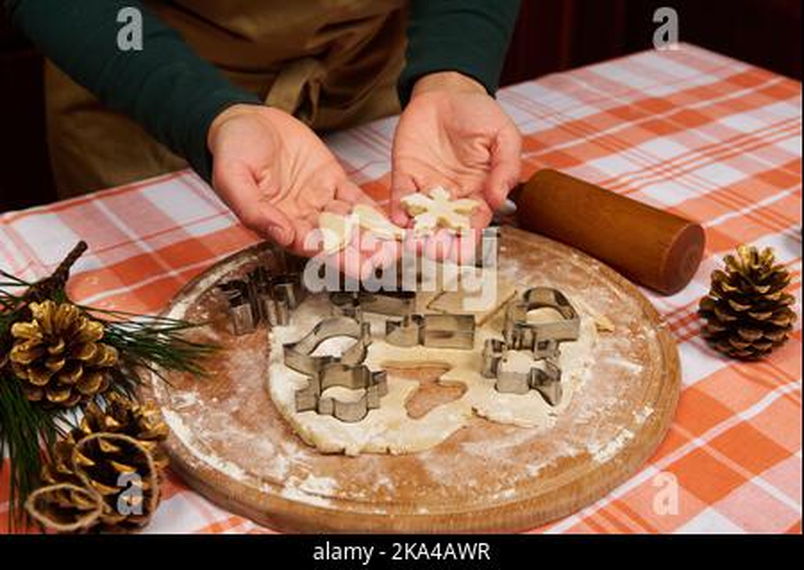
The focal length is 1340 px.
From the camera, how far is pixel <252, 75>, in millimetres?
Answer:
1211 mm.
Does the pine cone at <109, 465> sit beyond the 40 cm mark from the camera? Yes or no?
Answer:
Yes.
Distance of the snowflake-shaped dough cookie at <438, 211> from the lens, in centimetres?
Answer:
101.5 cm.
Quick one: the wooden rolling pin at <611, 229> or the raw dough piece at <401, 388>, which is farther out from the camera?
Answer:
The wooden rolling pin.
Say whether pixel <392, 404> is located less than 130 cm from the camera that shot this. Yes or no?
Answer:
Yes.
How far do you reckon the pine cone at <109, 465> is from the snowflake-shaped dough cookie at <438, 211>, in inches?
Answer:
13.4 in.
